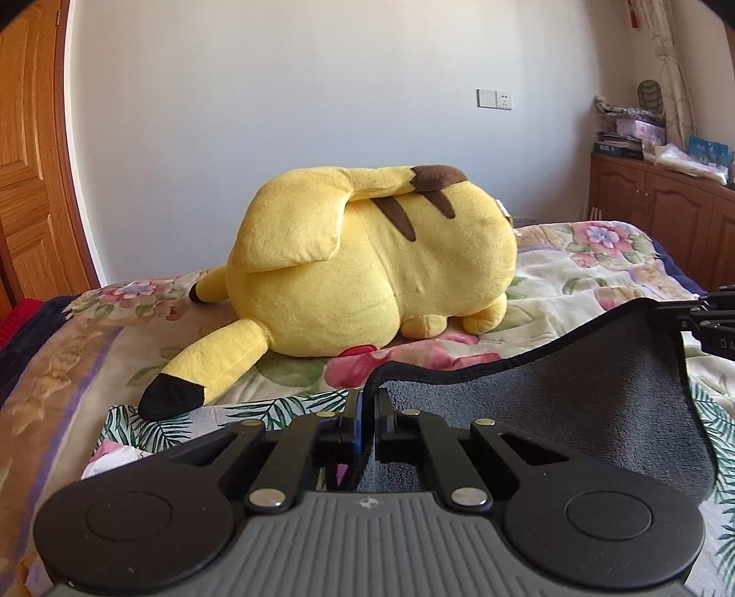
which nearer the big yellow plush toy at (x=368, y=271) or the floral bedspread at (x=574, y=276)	The big yellow plush toy.
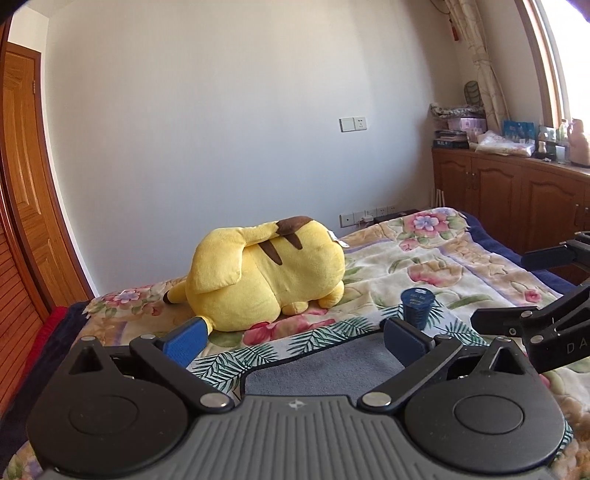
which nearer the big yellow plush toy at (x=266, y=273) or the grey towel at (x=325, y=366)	The grey towel.
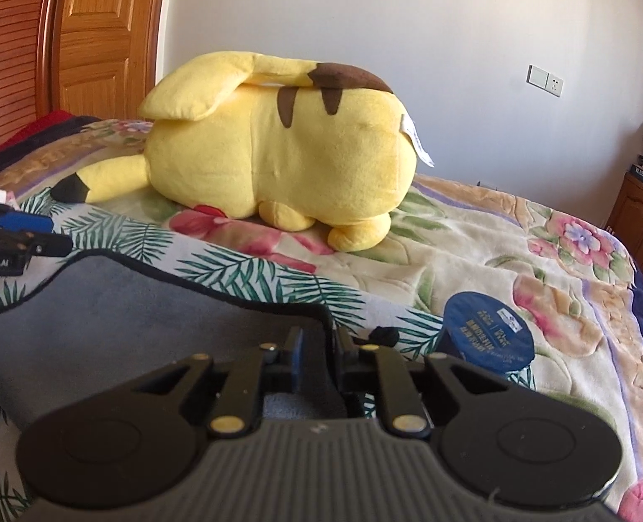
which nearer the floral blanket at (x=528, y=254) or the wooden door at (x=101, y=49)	The floral blanket.
